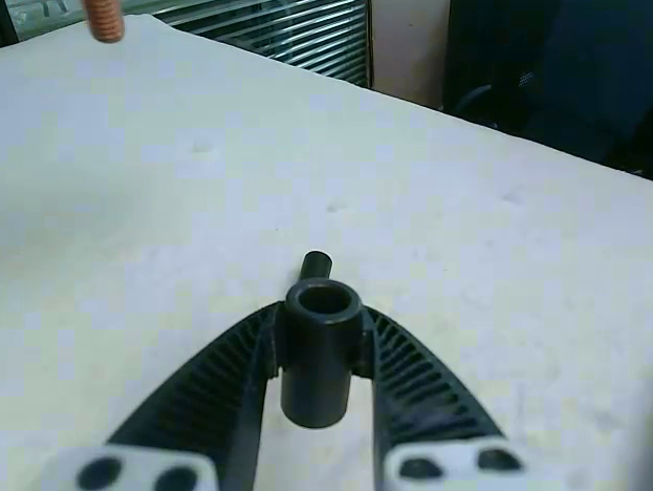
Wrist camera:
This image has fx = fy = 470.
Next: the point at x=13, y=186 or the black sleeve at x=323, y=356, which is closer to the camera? the black sleeve at x=323, y=356
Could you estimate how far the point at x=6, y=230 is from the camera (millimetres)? 316 mm
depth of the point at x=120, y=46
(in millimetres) 595 mm
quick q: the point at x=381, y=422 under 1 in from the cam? no
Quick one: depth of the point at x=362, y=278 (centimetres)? 29.1 cm
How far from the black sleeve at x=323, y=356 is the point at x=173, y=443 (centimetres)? 5.3 cm
